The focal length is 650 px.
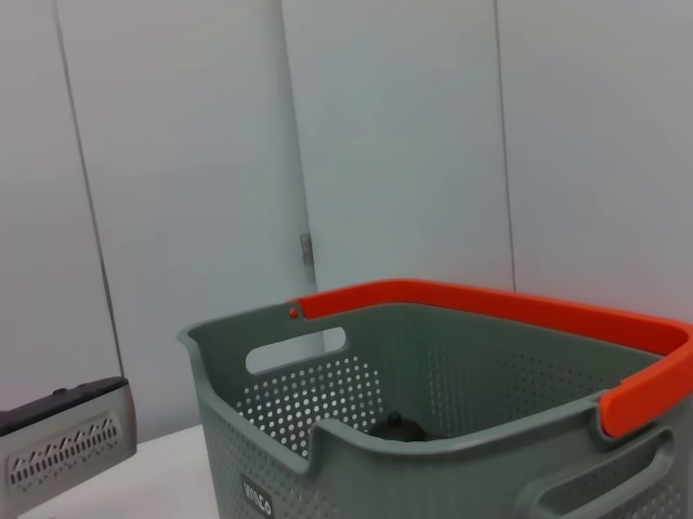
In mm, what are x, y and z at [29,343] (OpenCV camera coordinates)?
(-371, 92, 761)

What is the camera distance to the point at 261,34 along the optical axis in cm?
80.7

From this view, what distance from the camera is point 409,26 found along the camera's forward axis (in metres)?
0.619

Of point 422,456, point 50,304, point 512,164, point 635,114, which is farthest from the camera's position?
point 50,304

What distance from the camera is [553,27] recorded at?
0.485 meters

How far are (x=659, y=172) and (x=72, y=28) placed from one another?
61.7 cm

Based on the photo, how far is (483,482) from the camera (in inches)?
12.11

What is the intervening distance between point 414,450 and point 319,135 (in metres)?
0.551

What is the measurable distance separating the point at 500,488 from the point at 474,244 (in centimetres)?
32.3

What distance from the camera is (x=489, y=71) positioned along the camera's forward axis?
0.551 metres

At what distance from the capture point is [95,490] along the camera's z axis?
710 mm

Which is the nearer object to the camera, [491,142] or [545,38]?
[545,38]

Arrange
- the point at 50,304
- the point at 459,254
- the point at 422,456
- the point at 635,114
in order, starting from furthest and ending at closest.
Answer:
the point at 50,304, the point at 459,254, the point at 635,114, the point at 422,456

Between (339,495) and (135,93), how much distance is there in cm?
58.0

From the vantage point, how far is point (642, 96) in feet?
1.428

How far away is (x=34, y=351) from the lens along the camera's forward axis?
76.5 cm

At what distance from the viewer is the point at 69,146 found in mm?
743

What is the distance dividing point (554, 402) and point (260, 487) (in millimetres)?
238

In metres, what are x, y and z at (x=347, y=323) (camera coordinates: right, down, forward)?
(-0.006, 0.060, 0.649)

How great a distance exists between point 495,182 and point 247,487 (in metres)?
0.321

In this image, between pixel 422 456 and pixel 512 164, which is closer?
pixel 422 456

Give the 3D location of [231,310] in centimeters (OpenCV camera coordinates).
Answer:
(-15.8, 6.1, 85.1)
